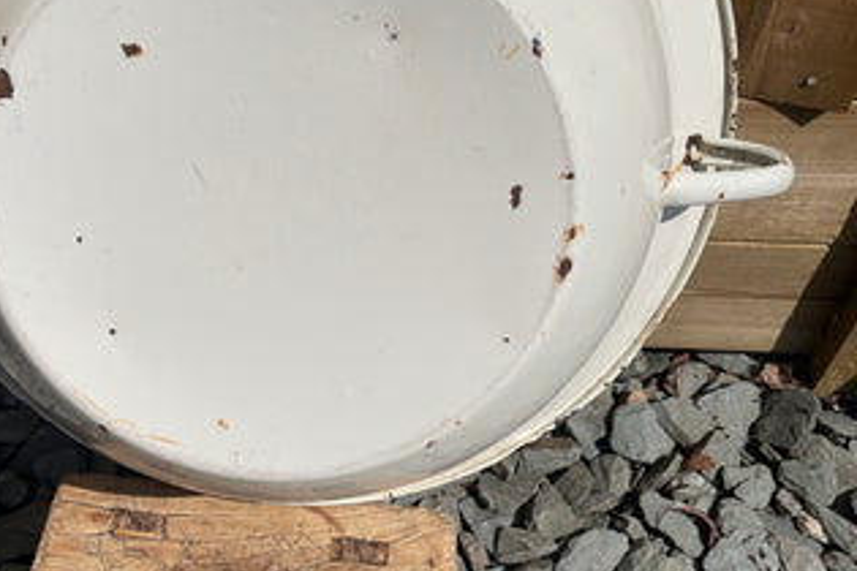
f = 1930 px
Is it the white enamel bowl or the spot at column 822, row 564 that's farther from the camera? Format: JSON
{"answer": "spot at column 822, row 564"}
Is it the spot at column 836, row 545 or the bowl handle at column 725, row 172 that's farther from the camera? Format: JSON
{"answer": "spot at column 836, row 545"}
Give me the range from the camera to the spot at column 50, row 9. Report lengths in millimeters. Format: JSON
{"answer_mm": 1090}
